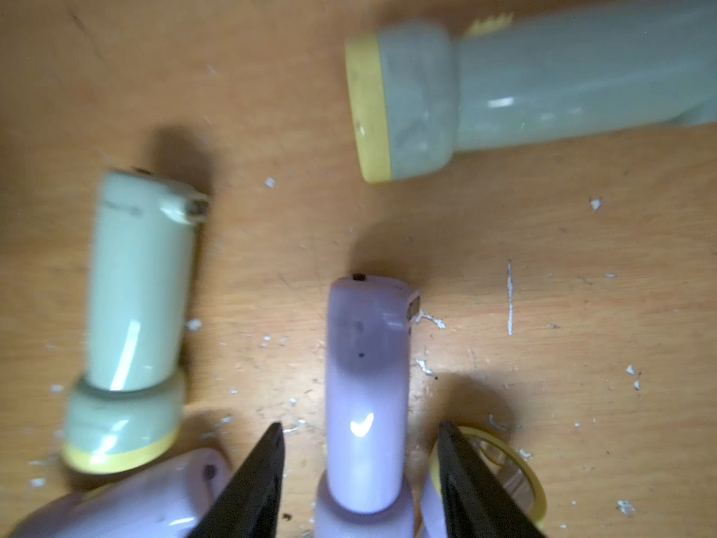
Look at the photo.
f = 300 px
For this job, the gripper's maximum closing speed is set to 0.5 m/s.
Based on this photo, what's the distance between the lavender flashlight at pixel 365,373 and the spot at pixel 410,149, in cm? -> 7.6 cm
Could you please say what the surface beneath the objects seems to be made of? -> It seems to be made of wood.
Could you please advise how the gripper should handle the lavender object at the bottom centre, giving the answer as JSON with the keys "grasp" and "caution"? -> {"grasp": "close the fingers gently across the sides of its narrow body", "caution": "avoid bumping the objects lying on either side"}
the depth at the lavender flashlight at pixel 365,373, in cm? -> 11.2 cm
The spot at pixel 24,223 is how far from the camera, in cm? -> 15.6 cm
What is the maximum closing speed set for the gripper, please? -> 0.5 m/s
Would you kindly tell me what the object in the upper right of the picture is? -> A pale green flashlight with a yellow rim
